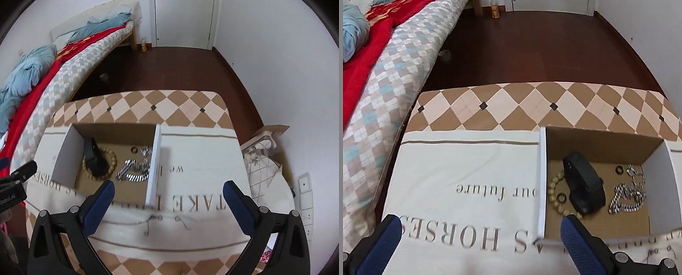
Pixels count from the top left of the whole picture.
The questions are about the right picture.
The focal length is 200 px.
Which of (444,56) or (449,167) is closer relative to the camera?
(449,167)

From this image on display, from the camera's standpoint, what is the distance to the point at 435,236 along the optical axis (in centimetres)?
20.9

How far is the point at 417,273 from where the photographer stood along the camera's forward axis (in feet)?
0.584

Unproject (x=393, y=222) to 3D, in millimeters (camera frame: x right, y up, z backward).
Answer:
(-62, -44, -82)

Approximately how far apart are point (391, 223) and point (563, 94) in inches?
12.90

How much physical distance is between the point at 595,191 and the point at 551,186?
0.062 m

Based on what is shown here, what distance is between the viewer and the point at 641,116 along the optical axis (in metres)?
0.316

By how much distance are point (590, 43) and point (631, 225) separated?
1473 mm

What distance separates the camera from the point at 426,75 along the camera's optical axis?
0.484m

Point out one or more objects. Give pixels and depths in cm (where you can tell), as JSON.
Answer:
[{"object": "black watch", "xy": [584, 185], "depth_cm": 20.0}, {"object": "open cardboard box", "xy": [661, 185]}, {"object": "white printed cloth", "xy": [466, 185], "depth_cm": 25.0}, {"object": "silver chain", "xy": [627, 194]}]

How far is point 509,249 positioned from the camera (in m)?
0.202

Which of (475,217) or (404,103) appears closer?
(475,217)

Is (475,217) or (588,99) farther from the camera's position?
(588,99)

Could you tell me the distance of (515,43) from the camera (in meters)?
1.299

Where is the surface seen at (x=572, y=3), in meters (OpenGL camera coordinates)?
(0.677, 1.390, -1.621)

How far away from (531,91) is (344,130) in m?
0.371

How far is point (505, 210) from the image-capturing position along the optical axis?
23.0 centimetres

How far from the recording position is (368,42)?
459mm
